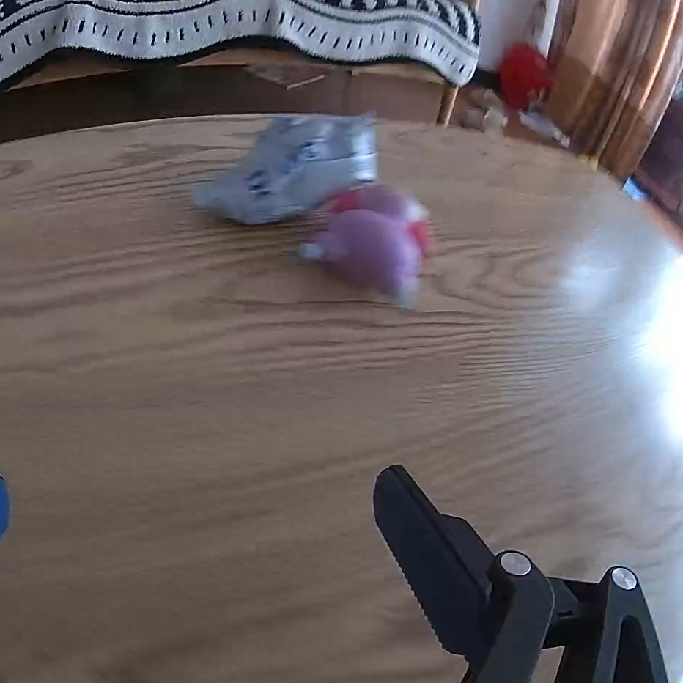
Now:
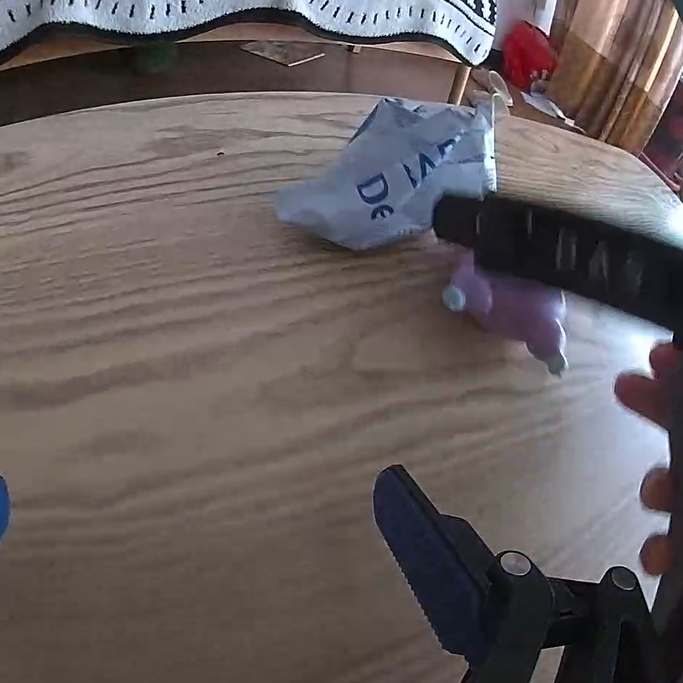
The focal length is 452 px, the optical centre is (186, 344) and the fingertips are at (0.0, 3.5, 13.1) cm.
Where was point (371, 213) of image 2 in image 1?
[255, 197]
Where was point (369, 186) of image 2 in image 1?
[254, 178]
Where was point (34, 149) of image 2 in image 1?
[37, 159]
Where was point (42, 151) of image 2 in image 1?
[43, 160]
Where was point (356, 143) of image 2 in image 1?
[253, 148]
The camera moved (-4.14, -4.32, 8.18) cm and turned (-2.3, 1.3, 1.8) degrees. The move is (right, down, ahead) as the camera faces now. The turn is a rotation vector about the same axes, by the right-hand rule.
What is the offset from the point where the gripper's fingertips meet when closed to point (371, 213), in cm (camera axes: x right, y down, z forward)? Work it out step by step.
Same point in image 1: (255, 197)
Lens distortion: too large to triangulate
Estimated depth ≈ 16.2 cm
Right of the camera ≈ 7.3 cm
Down from the camera ≈ -5.1 cm
From the fingertips = (right, down, depth) - fingertips = (7.3, -5.1, 16.2) - (0.0, 3.5, 13.1) = (7.3, -8.6, 3.1) cm
Is that point where the fingertips would close? no
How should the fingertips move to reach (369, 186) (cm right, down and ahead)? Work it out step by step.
Same point in image 1: (254, 178)
Lens distortion: too large to triangulate
Estimated depth ≈ 15.9 cm
Right of the camera ≈ 7.2 cm
Down from the camera ≈ -6.2 cm
From the fingertips = (right, down, depth) - fingertips = (7.2, -6.2, 15.9) - (0.0, 3.5, 13.1) = (7.2, -9.7, 2.8) cm
Is that point where the fingertips would close? no
